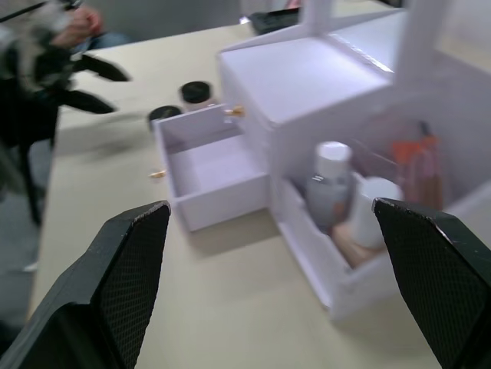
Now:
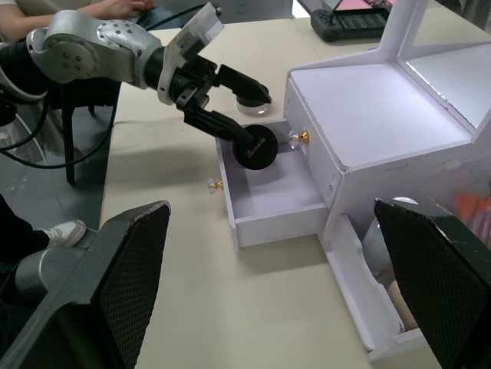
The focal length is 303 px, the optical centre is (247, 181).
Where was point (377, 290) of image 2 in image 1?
[322, 240]
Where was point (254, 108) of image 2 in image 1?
[198, 104]
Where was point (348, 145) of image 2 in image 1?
[275, 105]
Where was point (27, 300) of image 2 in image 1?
out of view
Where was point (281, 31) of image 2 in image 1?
[223, 36]
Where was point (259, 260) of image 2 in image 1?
[212, 242]
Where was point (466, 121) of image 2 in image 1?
[385, 71]
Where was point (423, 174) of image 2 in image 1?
[352, 123]
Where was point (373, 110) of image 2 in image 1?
[299, 74]
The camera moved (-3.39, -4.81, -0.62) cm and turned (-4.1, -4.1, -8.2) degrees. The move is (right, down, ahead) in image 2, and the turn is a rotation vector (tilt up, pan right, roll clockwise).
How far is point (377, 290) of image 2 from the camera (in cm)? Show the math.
Same point in image 1: (322, 240)
Lens distortion: small
Corrected for the turn = (322, 240) rotated by (4.1, 4.1, 8.2) degrees = (337, 230)
Shift in y = 230 - 290 = -60 px
Pixels from centre = 230 - 181 = 49 px
Depth = (focal length · move down - pixels from centre · move ahead) / shift = (303 · (-4.81) - 49 · (-0.62)) / (-60) = (-1457.43 - (-30.38)) / (-60) = -1427.05 / (-60) = 23.8 cm
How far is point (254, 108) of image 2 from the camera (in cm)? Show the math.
Same point in image 1: (198, 104)
Lens distortion: small
Corrected for the turn = (198, 104) rotated by (4.1, 4.1, 8.2) degrees = (232, 76)
Shift in y = 76 - 108 = -32 px
Pixels from centre = 76 - 181 = -105 px
Depth = (focal length · move down - pixels from centre · move ahead) / shift = (303 · (-4.81) - (-105) · (-0.62)) / (-32) = (-1457.43 - 65.1) / (-32) = -1522.53 / (-32) = 47.6 cm
